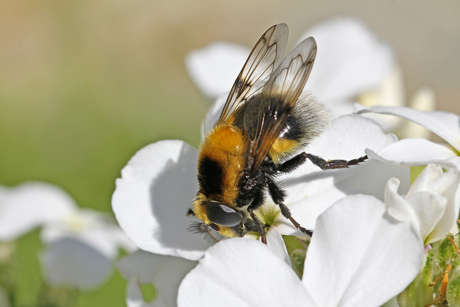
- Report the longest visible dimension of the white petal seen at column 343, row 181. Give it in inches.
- 0.5 inches
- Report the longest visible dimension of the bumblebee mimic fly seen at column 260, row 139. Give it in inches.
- 0.7 inches
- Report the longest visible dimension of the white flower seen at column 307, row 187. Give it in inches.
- 1.0 inches
